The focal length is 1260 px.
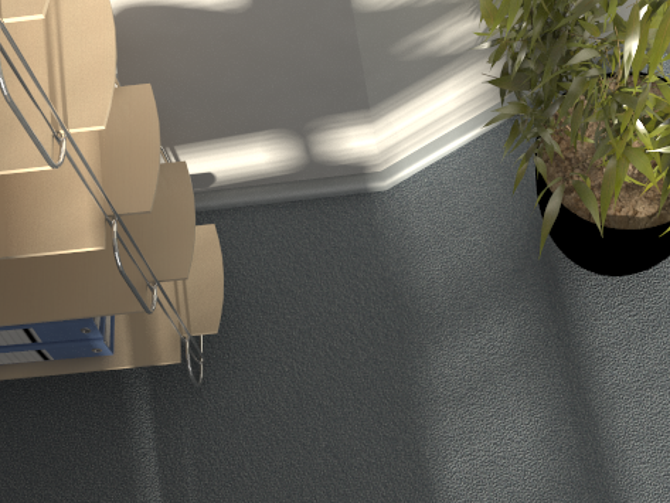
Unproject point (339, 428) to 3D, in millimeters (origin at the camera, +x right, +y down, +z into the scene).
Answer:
(8, 346, 2439)

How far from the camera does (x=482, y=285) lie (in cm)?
253

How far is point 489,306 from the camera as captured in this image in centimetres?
251

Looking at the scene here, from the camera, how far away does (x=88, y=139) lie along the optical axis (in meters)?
2.04

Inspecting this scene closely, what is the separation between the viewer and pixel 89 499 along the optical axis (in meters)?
2.44

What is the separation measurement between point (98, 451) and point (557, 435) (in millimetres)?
902

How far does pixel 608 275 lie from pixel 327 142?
2.01 ft

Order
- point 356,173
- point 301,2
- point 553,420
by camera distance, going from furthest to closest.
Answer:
point 356,173, point 553,420, point 301,2

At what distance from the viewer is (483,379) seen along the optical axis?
2.45 m

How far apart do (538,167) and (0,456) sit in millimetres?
1206

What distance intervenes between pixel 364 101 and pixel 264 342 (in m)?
0.52

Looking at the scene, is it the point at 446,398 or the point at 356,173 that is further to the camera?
the point at 356,173

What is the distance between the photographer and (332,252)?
8.55 ft

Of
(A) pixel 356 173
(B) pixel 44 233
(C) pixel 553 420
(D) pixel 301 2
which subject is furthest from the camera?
(A) pixel 356 173

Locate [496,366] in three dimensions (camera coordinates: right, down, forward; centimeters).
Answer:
(32, 23, 246)

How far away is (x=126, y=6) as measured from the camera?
2114 millimetres

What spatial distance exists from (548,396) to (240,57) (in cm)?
86

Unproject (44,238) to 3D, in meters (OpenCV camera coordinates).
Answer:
(-0.45, -0.02, 1.97)

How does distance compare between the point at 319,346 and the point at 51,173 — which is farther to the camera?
the point at 319,346

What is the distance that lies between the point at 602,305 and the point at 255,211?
747mm

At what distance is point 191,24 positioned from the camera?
217 centimetres

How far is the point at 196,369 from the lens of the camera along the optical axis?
8.30ft
